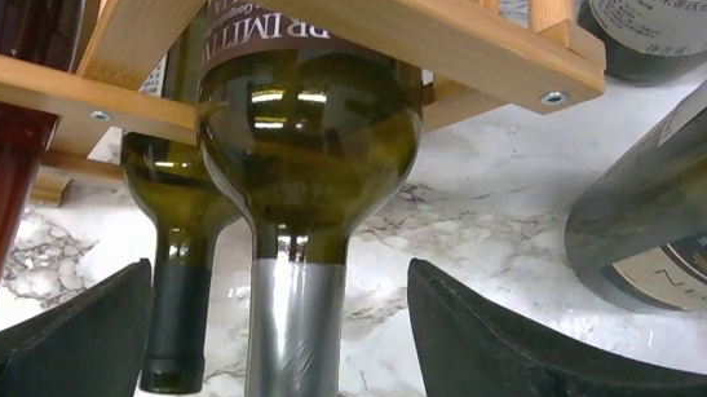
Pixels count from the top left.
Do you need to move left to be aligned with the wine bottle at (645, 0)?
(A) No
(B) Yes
(A) No

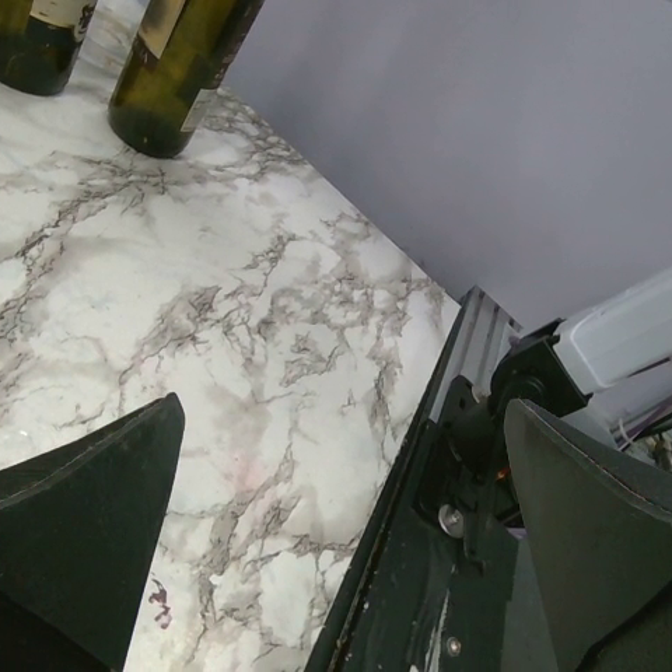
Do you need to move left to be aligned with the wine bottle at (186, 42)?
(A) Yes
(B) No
(A) Yes

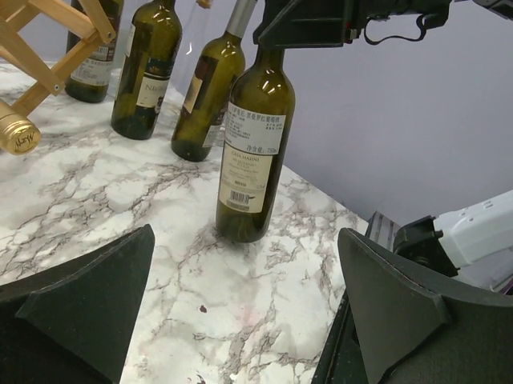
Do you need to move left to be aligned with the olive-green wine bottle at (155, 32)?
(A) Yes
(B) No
(A) Yes

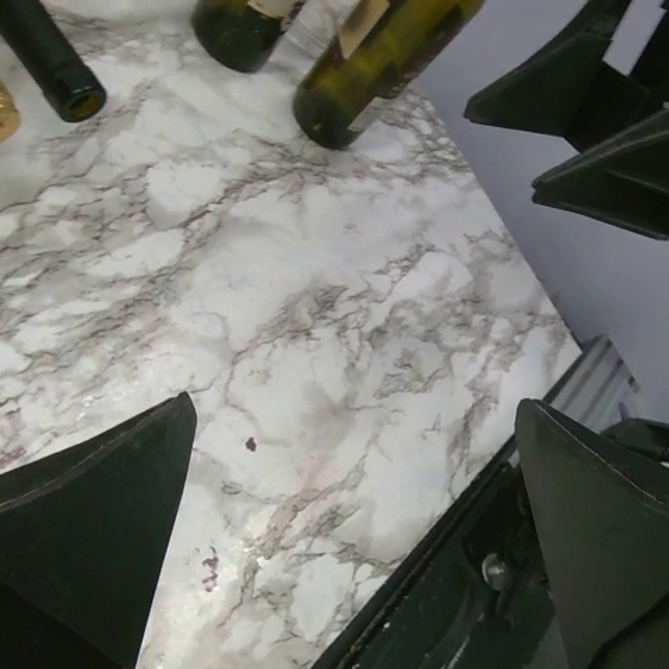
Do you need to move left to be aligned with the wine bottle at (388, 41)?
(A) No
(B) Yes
(A) No

